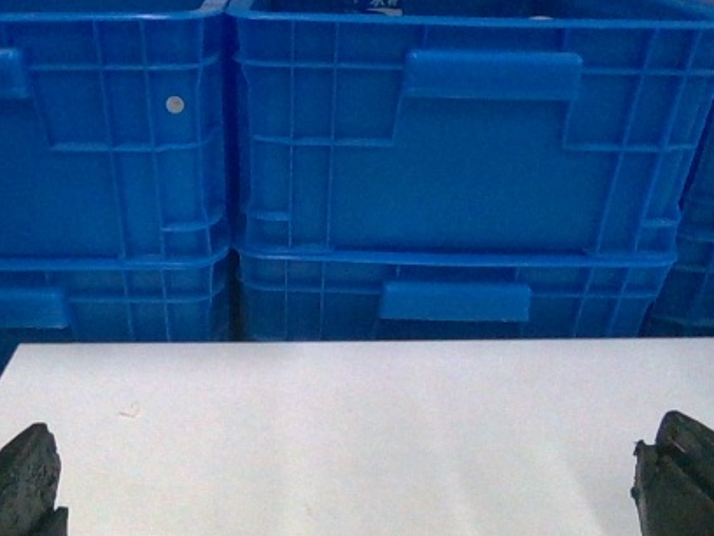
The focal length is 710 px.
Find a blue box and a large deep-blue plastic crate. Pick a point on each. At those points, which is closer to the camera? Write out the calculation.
Blue box: pixel (300, 296), depth ≈ 51.7 cm
Large deep-blue plastic crate: pixel (520, 116), depth ≈ 44.9 cm
Comparison: 44.9 < 51.7
Closer: large deep-blue plastic crate
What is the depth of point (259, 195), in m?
0.483
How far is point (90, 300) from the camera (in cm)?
48.9
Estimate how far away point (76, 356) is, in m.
0.483
